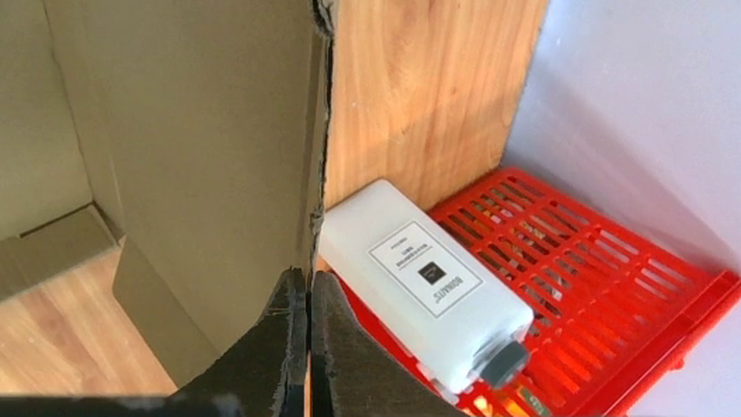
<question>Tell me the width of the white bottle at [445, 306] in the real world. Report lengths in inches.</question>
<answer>3.2 inches</answer>
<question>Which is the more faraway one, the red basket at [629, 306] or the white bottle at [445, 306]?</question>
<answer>The red basket</answer>
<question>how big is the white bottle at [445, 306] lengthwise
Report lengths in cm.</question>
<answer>17.8 centimeters</answer>
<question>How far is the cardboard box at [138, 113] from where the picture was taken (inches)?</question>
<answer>8.2 inches</answer>
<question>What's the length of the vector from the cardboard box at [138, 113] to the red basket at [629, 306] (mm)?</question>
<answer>450 millimeters</answer>
